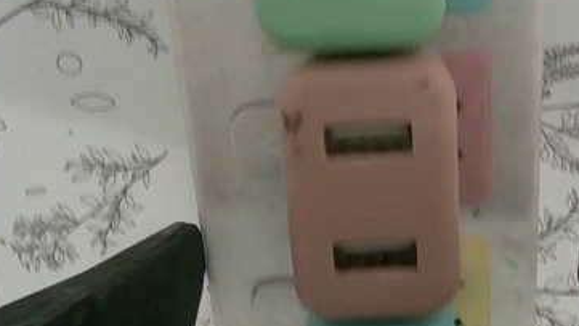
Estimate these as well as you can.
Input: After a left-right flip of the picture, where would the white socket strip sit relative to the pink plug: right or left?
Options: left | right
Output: right
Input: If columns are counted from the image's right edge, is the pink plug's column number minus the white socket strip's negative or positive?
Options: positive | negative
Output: negative
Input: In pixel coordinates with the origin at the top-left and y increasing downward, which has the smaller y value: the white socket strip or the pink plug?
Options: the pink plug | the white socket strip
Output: the white socket strip
